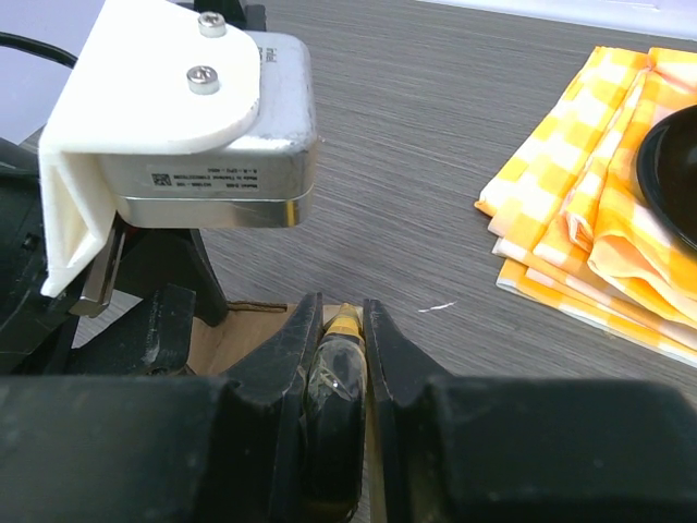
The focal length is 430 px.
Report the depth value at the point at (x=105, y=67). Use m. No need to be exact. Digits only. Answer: 0.07
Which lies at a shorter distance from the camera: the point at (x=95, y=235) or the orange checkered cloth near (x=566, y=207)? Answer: point at (x=95, y=235)
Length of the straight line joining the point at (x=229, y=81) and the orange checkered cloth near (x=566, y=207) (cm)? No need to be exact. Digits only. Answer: 24
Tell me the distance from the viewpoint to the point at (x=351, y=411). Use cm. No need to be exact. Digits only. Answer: 9
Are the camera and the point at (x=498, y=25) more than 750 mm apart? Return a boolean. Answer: False
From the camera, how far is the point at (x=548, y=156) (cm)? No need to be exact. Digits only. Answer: 30
